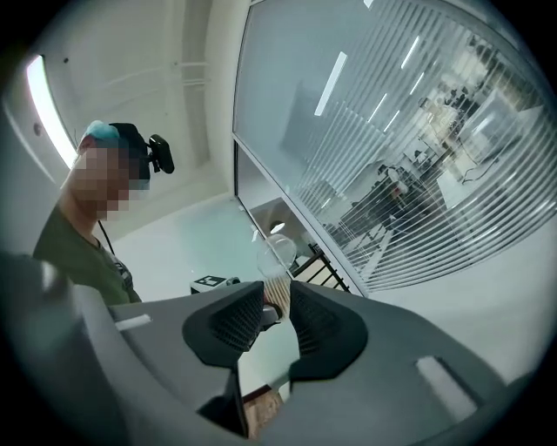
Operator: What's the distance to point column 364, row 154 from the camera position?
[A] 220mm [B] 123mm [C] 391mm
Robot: [C] 391mm
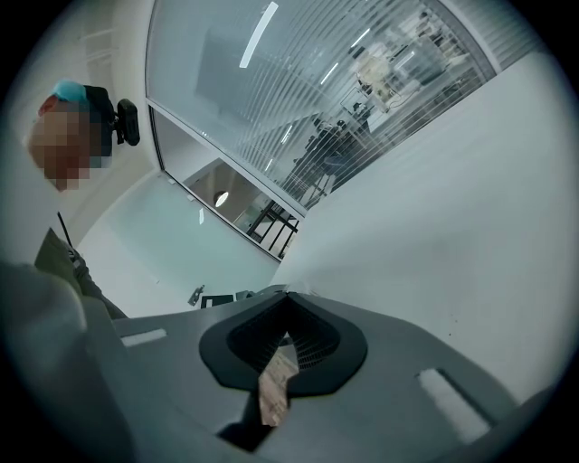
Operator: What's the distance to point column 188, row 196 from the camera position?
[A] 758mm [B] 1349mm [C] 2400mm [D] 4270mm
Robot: [B] 1349mm
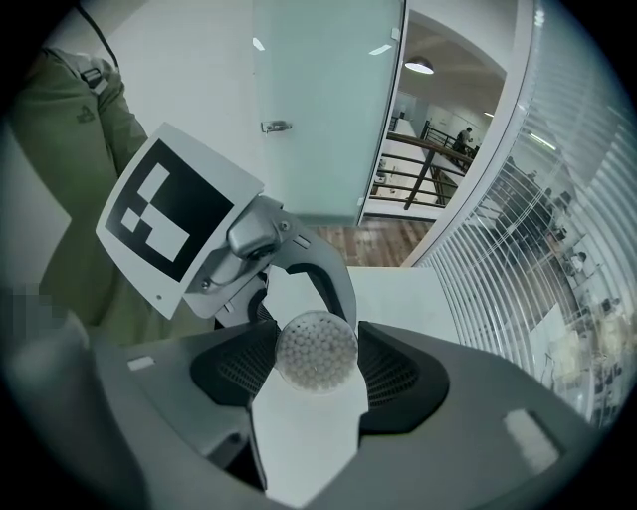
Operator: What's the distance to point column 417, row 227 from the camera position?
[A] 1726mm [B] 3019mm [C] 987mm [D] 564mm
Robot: [A] 1726mm
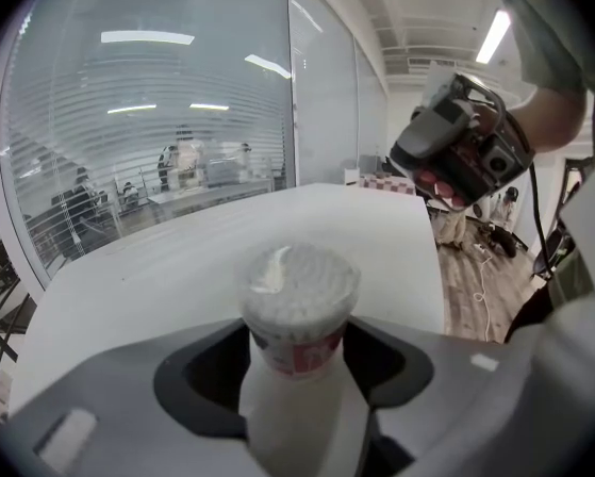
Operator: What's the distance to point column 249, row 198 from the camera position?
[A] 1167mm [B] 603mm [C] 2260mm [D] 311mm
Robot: [B] 603mm
